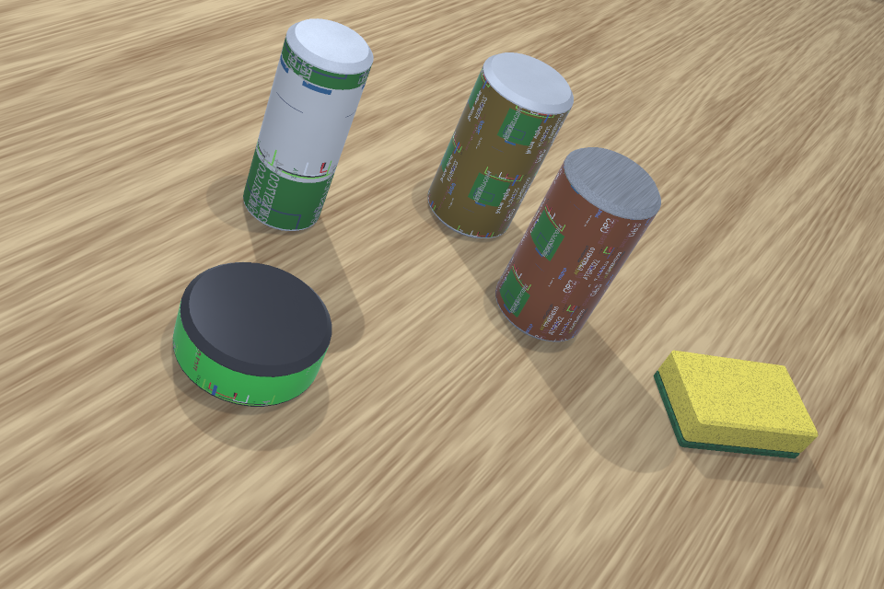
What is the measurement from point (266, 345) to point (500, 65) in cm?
25.6

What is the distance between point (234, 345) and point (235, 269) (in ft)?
0.190

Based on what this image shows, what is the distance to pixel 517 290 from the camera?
63.5cm

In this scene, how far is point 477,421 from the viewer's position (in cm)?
58.2

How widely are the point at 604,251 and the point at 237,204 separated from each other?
24.4 centimetres

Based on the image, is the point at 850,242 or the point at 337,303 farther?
the point at 850,242

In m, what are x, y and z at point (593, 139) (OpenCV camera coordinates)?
(0.136, -0.140, 0.866)

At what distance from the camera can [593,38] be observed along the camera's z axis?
1015 mm

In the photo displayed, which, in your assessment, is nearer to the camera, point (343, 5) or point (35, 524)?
point (35, 524)

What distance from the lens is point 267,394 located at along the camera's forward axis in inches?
20.54

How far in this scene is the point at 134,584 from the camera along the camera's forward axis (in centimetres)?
43.9

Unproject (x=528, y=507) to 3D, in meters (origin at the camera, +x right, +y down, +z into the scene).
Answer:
(0.049, 0.122, 0.549)

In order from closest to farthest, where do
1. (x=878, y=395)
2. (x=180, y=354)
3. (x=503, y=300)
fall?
(x=180, y=354) < (x=503, y=300) < (x=878, y=395)

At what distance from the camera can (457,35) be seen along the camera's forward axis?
0.915 metres

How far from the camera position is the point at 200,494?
0.483 metres

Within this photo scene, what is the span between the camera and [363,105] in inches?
30.59

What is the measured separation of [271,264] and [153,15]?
0.915 ft
